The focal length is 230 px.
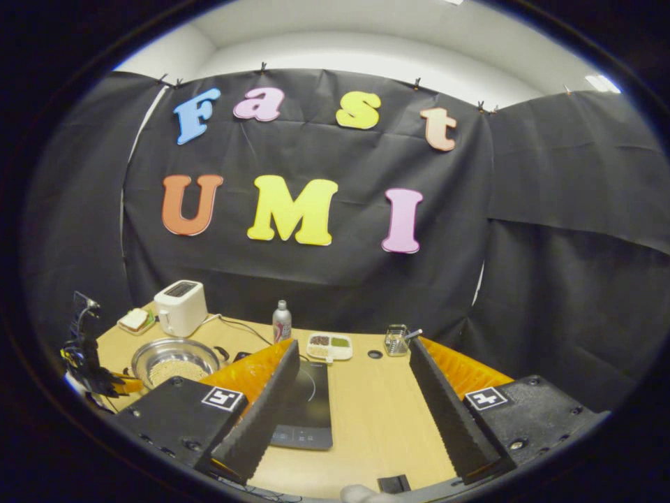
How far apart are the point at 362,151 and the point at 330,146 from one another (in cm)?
13.8

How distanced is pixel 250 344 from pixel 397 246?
2.356 ft

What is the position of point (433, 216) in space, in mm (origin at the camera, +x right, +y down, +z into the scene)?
(417, -170, 887)

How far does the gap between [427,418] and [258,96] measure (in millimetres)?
1529

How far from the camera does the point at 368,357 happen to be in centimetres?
69.5

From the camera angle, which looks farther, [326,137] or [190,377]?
[326,137]

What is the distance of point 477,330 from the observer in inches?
32.88

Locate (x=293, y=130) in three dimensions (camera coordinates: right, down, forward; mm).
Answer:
(-191, -596, 842)

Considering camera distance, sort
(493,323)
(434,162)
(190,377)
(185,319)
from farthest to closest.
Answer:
(434,162), (493,323), (185,319), (190,377)

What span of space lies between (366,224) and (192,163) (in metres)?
0.862

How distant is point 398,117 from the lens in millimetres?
841

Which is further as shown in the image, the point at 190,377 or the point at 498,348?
the point at 498,348

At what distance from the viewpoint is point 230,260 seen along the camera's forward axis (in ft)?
2.915

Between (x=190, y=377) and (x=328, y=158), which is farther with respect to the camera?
(x=328, y=158)

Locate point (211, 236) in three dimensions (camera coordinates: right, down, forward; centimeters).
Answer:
(-53.5, -7.5, 86.7)

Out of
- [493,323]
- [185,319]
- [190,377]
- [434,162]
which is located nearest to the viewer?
[190,377]

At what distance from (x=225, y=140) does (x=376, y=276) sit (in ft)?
3.187

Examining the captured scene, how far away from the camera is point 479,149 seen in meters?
0.839

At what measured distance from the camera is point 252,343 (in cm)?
72.1

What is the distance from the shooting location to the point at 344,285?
0.933m

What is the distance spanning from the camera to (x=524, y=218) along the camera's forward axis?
0.641 meters

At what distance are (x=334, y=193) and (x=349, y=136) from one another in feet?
0.984

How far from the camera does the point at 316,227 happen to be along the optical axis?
90.4 centimetres
